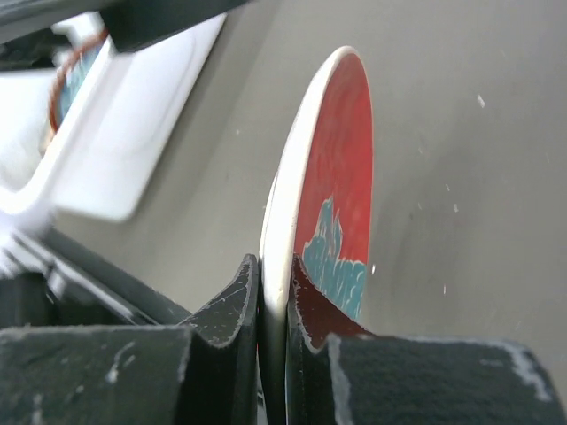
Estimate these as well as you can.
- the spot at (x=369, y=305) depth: 315 millimeters.
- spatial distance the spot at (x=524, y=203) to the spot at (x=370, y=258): 136 millimeters.
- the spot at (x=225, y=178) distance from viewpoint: 440 millimeters.
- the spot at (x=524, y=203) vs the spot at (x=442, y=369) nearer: The spot at (x=442, y=369).
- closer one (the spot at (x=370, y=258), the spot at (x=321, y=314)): The spot at (x=321, y=314).
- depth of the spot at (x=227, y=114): 474 millimeters.
